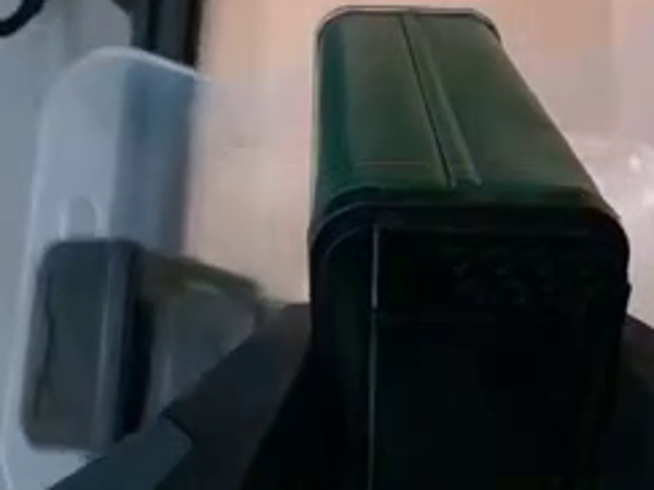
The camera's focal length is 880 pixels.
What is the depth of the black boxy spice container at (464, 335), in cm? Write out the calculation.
Real size ≈ 3.0 cm
Opposite edges: (310, 325), (623, 325)
Size in the image = 623 - 310 = 313 px
Depth = focal length × real size / size in the image = 880 × 3.0 / 313 = 8.4 cm
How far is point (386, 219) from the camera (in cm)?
7.9
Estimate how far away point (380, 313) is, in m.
0.081
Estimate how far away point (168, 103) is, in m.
0.329
